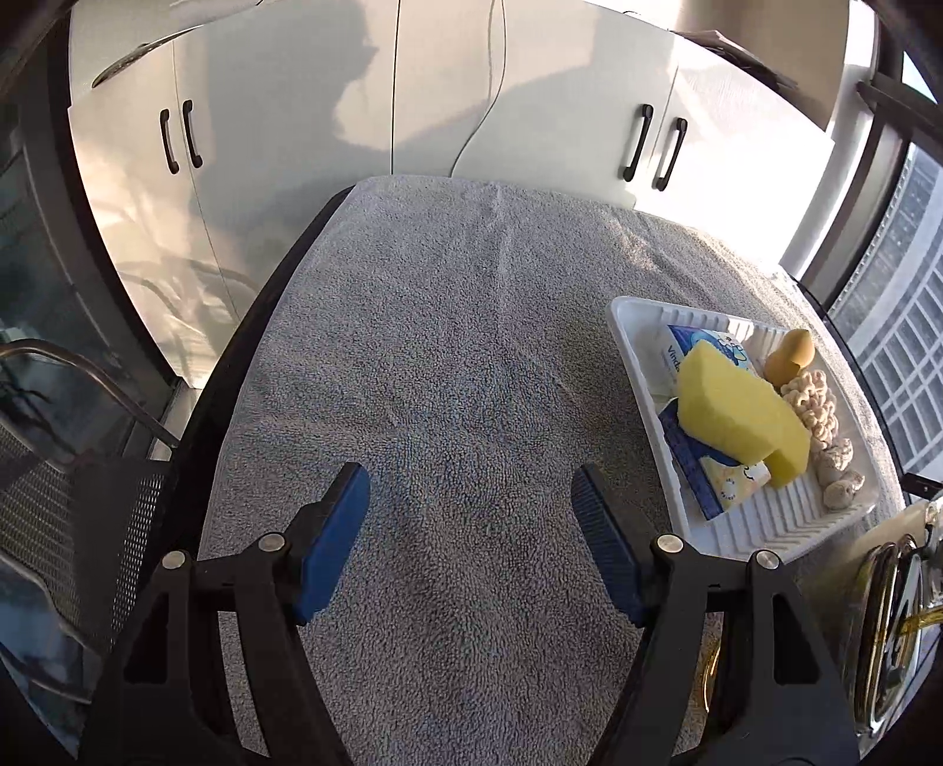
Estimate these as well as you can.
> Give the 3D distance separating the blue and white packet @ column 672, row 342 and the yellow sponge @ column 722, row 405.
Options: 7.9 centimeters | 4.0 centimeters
7.9 centimeters
